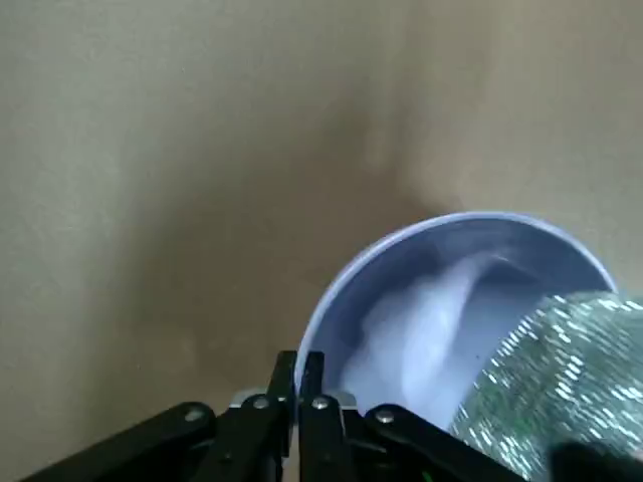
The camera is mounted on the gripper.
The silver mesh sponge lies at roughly 12.6 cm from the camera.
